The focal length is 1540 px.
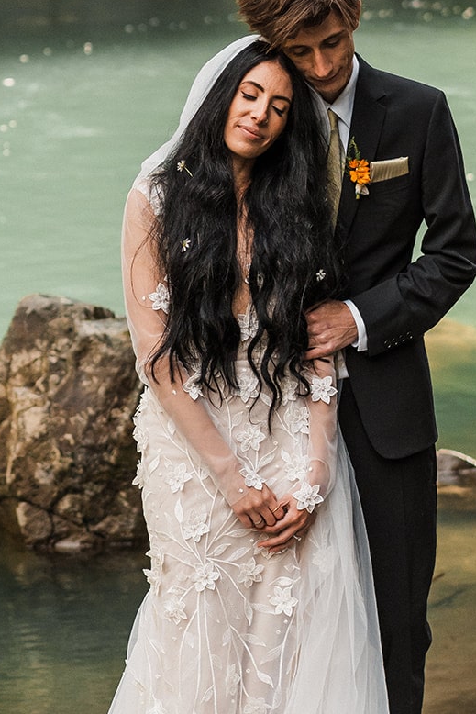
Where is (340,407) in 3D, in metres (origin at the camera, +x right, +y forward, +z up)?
(0.25, 3.79, -0.13)

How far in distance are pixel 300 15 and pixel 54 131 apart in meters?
11.0

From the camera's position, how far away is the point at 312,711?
367 centimetres

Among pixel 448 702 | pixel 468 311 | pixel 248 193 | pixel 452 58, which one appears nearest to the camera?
pixel 248 193

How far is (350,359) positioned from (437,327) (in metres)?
5.40

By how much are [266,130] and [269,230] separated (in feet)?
0.78

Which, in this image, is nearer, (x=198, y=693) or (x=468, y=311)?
(x=198, y=693)

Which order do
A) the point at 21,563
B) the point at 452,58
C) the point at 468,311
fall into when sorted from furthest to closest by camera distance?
1. the point at 452,58
2. the point at 468,311
3. the point at 21,563

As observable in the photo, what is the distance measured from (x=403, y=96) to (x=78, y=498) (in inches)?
122

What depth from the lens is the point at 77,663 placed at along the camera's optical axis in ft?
17.8

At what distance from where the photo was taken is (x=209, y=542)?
3667 mm

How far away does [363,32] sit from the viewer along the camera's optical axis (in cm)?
1799

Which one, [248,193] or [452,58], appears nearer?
[248,193]

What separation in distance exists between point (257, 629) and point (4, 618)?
2.26 meters

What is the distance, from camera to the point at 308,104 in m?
3.54

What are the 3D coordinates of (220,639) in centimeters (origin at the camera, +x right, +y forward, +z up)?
(-4, 367, -67)

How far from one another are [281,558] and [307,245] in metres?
0.75

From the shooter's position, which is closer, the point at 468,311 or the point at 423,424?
the point at 423,424

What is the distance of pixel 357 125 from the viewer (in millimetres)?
3635

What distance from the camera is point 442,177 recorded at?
3664 millimetres

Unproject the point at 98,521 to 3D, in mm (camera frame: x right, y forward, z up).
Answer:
(-570, 6315, -674)

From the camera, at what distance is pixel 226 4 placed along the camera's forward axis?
19738 mm

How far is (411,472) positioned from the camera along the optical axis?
12.5 ft
